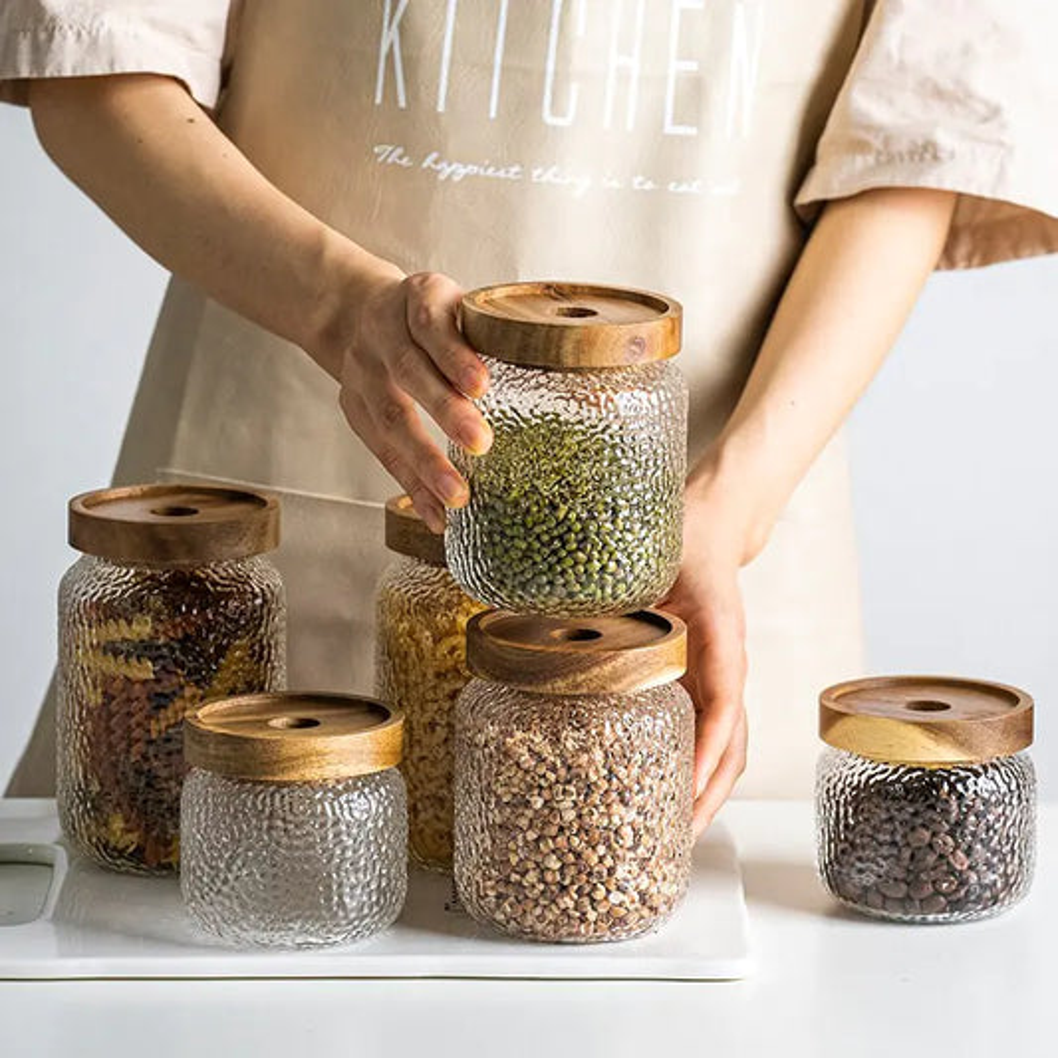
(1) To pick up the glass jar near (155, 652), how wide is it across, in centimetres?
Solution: About 10.3cm
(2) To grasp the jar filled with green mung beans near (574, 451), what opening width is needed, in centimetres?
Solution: About 9.6cm
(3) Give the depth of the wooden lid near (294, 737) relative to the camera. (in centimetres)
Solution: About 143.0cm
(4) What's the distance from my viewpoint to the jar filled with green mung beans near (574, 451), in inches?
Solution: About 55.6in
